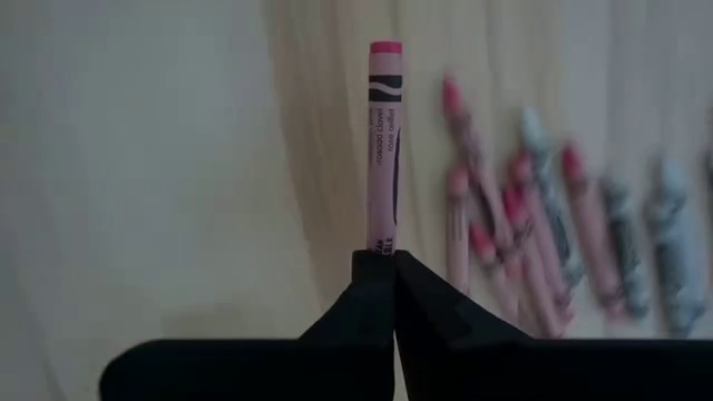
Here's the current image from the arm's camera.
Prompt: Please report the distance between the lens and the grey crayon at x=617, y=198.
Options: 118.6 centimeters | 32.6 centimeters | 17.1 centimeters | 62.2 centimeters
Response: 17.1 centimeters

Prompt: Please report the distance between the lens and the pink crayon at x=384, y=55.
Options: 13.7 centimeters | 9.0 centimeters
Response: 9.0 centimeters

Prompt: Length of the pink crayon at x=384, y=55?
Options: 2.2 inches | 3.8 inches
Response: 2.2 inches

